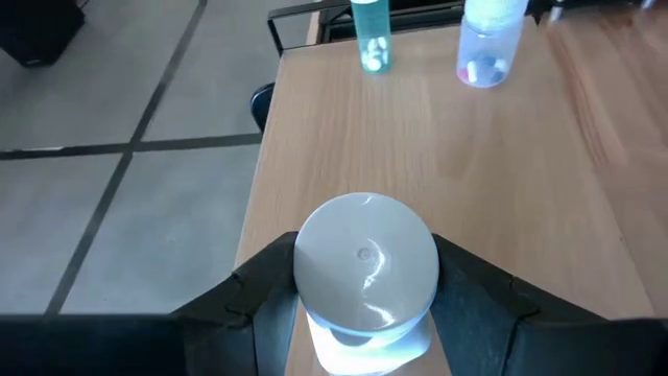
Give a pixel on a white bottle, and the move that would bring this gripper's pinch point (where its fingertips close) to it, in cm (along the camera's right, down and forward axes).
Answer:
(365, 276), offset (-0.3, 0.3, -2.4)

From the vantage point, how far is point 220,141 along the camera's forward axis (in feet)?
5.498

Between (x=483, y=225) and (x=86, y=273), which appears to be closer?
(x=483, y=225)

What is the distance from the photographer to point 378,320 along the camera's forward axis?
82 mm

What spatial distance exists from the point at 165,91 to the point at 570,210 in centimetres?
221.5

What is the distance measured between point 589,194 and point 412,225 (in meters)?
0.133

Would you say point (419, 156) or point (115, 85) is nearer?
point (419, 156)

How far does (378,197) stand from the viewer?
9.8 cm

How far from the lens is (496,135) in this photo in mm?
199

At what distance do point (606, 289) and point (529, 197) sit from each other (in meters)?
0.052

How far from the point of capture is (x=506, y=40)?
0.647 feet

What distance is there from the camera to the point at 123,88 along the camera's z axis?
2077 mm

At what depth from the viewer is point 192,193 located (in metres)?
1.540

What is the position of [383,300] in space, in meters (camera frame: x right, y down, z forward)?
(0.012, 0.027, 0.083)

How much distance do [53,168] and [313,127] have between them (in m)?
2.207

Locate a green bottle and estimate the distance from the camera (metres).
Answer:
(371, 37), 0.230 metres

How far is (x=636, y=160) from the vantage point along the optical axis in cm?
32.7

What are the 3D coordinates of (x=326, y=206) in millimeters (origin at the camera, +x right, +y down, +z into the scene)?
(-3, 4, 98)

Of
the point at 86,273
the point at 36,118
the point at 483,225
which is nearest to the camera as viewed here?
the point at 483,225
